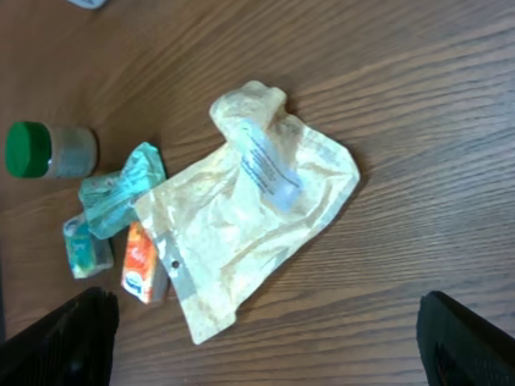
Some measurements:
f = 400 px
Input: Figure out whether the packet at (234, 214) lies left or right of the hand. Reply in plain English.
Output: To bring the tool in line with the packet at (234, 214), nudge it left.
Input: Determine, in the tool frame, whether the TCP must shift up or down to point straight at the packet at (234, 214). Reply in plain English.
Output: In the gripper's frame, pointing straight at the packet at (234, 214) requires the gripper to move down.
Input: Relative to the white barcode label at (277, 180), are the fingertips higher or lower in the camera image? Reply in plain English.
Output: In the camera image, the fingertips appear lower than the white barcode label at (277, 180).
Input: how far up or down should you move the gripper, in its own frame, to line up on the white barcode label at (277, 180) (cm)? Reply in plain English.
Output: In the end effector's frame, the vertical correction needed to align with the white barcode label at (277, 180) is 6.8 centimetres down.
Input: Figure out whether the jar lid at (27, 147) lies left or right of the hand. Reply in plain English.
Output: To bring the tool in line with the jar lid at (27, 147), nudge it left.
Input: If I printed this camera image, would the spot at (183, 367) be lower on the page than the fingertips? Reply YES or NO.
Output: YES.
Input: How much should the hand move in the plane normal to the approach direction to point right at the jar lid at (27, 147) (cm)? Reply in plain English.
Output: To center the jar lid at (27, 147) on the tool axis, the gripper moves 27.6 centimetres left and 9.2 centimetres down.
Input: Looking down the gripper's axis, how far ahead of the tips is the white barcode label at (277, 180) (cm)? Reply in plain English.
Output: Measured along the approach axis, the fingertips are short of the white barcode label at (277, 180) by 20.3 centimetres.
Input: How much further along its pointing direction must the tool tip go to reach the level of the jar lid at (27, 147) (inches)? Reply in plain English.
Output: Ignoring sideways offset, the jar lid at (27, 147) is ahead of the fingertips along the approach axis by 13.0 inches.
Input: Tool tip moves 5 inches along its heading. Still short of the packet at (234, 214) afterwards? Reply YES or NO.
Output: YES
